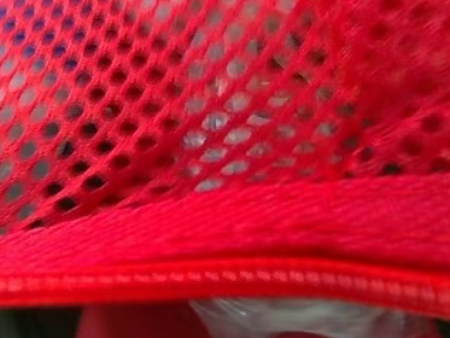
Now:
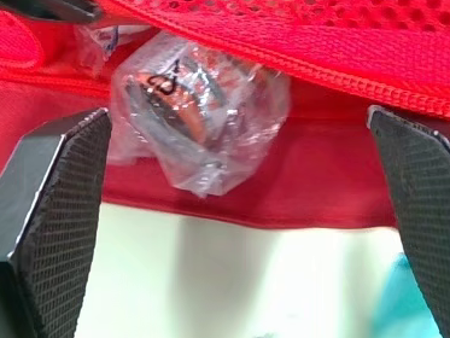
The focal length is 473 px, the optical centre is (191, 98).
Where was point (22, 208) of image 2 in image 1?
out of view
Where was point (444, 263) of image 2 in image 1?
on the gripper
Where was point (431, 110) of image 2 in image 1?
moved
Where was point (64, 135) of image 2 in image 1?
out of view
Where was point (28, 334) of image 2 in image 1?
on the gripper
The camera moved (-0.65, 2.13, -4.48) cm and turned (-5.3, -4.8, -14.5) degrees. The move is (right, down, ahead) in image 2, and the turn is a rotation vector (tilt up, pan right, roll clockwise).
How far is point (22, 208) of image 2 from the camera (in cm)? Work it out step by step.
In image 1: out of view, so can't triangulate
Estimated depth ~ 6.4 cm
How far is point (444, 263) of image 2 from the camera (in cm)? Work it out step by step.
In image 1: it moves with the camera, so can't triangulate
Estimated depth ~ 7.3 cm
